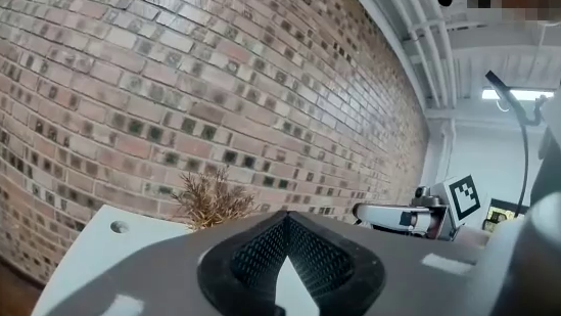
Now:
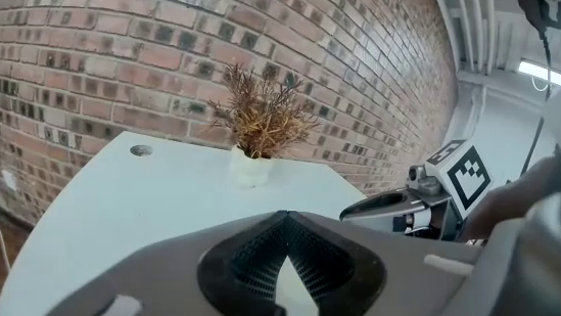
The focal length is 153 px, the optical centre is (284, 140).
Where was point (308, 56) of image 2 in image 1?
[263, 139]
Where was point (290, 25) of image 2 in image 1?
[246, 114]
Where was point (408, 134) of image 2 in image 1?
[378, 184]
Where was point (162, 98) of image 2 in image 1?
[136, 181]
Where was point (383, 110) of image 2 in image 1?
[346, 171]
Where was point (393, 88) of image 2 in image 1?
[355, 148]
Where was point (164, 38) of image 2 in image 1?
[135, 130]
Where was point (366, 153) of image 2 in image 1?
[334, 212]
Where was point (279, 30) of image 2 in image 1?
[235, 120]
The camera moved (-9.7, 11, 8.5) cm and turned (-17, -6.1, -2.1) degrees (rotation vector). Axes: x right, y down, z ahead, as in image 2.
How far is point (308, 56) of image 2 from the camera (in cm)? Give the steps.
Same point in image 1: (263, 139)
Lens distortion: too large to triangulate
Depth: about 49.1 cm
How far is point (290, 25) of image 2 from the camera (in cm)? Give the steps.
Same point in image 1: (246, 114)
Lens distortion: too large to triangulate
Depth: about 42.3 cm
